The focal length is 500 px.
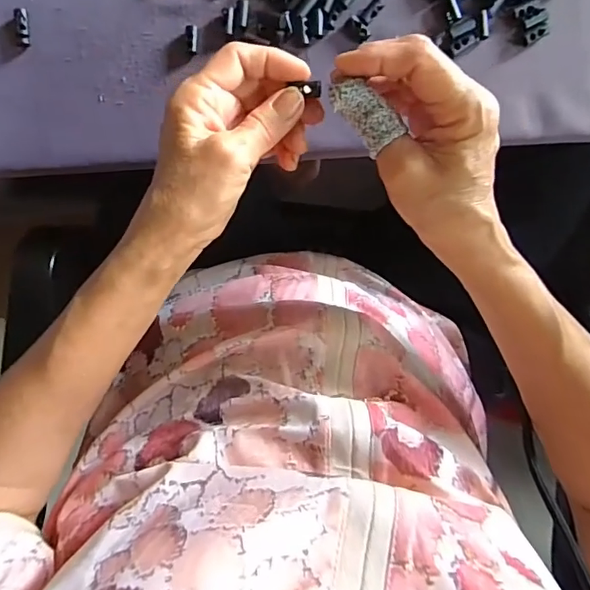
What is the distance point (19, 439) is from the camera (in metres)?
0.29

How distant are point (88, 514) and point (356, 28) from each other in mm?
332

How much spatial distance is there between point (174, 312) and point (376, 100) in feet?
0.67

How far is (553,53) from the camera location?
0.33 m

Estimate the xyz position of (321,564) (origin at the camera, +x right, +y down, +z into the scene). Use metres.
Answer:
(0.010, 0.111, 0.233)

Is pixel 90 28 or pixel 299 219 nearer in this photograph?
pixel 90 28

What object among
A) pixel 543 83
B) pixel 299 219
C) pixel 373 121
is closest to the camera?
pixel 373 121

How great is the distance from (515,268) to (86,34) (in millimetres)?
306

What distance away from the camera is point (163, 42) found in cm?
31.5

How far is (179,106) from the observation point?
0.24m

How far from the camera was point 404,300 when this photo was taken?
41.4 centimetres

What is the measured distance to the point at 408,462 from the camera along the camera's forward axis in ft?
0.92

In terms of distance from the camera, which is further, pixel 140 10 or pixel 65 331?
pixel 140 10

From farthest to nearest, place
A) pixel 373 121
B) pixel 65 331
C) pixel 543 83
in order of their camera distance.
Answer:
1. pixel 543 83
2. pixel 65 331
3. pixel 373 121

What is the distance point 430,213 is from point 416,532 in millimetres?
145

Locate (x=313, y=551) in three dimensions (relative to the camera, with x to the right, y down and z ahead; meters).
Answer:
(0.007, 0.106, 0.233)

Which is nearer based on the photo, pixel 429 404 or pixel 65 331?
pixel 65 331

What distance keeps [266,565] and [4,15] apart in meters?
0.36

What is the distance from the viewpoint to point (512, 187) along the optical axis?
0.42 meters

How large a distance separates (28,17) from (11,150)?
91 millimetres

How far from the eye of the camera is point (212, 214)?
24.9 centimetres

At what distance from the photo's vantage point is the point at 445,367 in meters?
0.38

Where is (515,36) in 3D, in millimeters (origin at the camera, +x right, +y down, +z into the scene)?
(150, -177, 325)
